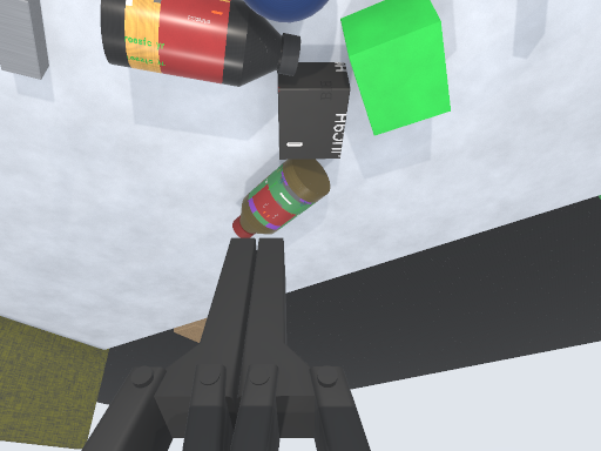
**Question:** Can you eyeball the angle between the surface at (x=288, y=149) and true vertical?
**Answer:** Approx. 90°

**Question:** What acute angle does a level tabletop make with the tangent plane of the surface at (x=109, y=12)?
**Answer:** Approx. 37°

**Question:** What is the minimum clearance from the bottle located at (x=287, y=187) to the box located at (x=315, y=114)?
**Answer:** Approx. 1.4 centimeters

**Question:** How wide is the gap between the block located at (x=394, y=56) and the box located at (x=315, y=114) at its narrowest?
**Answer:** Approx. 0.7 centimeters

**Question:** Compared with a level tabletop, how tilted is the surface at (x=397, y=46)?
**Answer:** Approx. 0°

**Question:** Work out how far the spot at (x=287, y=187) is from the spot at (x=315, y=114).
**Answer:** Approx. 9.1 centimeters

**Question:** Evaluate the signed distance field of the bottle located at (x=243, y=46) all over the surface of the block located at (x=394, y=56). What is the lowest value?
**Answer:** Approx. 3.4 centimeters

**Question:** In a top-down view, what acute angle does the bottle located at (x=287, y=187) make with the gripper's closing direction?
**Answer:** Approx. 47°

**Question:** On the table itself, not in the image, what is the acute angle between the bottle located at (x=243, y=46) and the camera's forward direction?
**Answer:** Approx. 74°

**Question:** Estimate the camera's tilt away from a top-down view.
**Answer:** Approx. 53°

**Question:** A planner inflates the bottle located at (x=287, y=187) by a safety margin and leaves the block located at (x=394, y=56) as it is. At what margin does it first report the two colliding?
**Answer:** Approx. 9.0 centimeters

